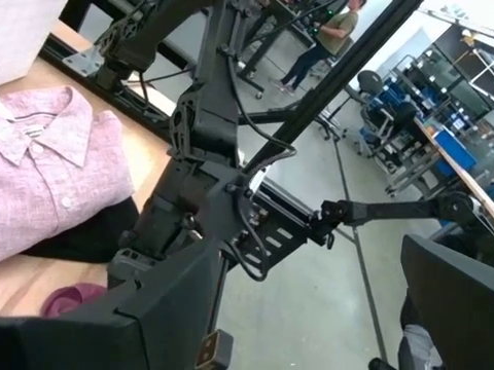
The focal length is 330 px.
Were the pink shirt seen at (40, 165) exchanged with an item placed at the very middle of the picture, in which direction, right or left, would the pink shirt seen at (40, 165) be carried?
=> right
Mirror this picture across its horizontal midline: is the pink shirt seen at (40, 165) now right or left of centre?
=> left
